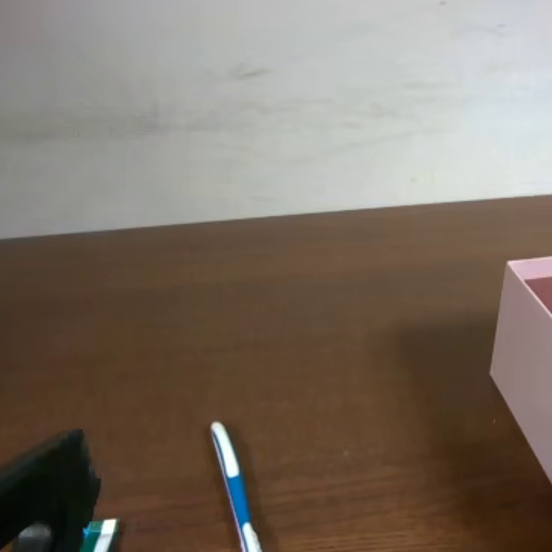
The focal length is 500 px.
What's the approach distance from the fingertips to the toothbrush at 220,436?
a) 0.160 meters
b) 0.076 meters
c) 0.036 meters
a
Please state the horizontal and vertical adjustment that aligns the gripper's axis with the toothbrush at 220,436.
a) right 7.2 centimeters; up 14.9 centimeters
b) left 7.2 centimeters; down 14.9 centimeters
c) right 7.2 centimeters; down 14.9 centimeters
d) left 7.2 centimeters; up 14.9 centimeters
b
